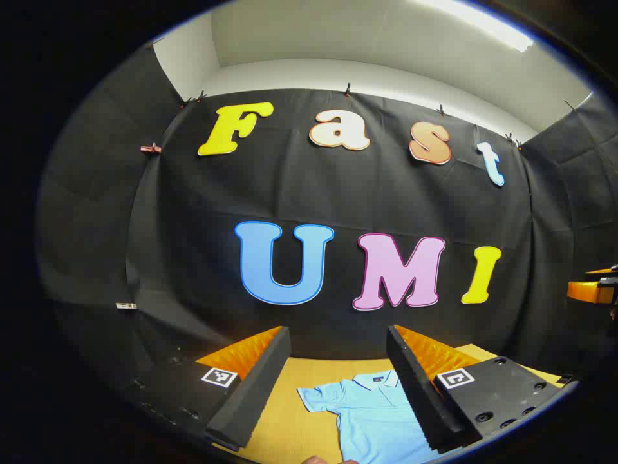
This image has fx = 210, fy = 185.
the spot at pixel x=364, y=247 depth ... 0.69 m
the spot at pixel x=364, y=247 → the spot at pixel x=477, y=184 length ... 0.66 m
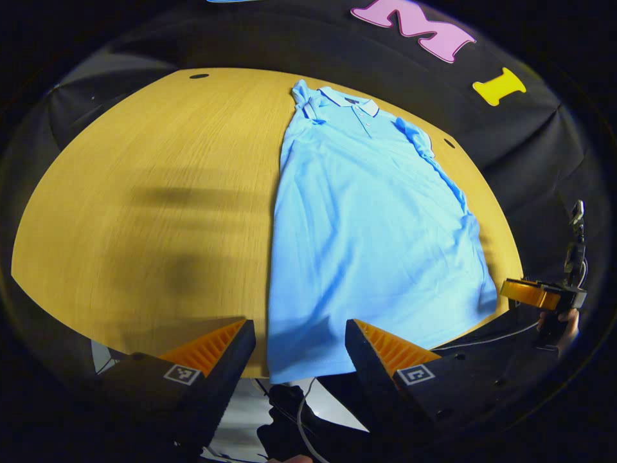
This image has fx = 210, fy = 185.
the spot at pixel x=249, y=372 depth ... 0.12 m
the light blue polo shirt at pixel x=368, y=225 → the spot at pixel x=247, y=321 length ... 0.16 m
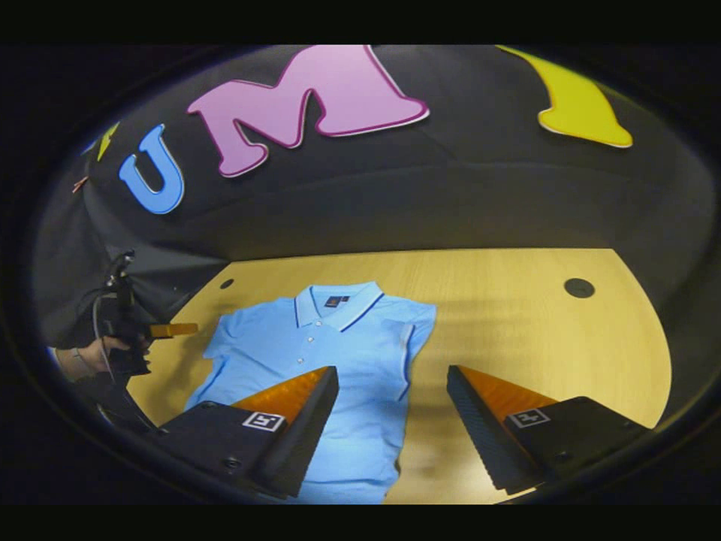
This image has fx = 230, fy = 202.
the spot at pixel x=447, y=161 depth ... 0.29 m
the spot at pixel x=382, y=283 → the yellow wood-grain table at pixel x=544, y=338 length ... 0.31 m
